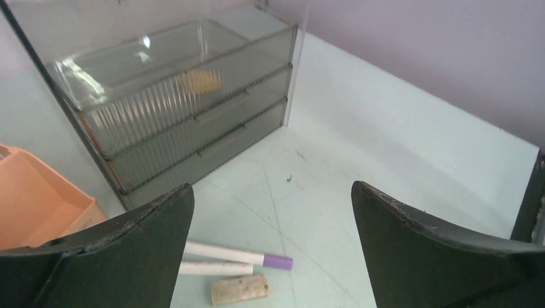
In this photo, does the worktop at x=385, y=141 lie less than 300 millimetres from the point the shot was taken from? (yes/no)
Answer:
No
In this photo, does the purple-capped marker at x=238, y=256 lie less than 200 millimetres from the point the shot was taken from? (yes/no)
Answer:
No
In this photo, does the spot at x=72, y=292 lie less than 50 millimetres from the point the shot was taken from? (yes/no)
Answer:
No
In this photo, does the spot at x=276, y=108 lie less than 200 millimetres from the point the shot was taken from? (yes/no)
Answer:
No
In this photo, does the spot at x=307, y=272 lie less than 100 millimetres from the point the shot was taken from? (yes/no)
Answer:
No
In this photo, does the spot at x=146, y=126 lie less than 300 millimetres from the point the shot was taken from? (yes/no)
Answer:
Yes
